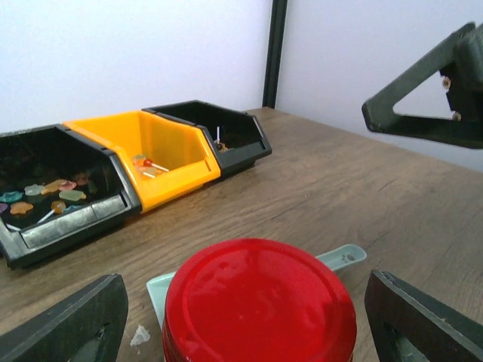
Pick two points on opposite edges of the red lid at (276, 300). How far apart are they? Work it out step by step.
True size ~ 6.1 cm
Endpoints: (166, 300), (350, 300)
Apparent size = 350 - 166 = 184 px
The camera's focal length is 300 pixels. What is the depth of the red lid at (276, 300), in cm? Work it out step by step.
Distance from the camera = focal length * true size / apparent size = 300 * 6.1 / 184 = 9.9 cm
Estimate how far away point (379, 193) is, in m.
0.44
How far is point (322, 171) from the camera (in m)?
0.49
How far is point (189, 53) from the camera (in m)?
0.68
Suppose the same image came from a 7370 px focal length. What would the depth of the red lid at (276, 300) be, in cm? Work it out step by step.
Distance from the camera = focal length * true size / apparent size = 7370 * 6.1 / 184 = 244.3 cm
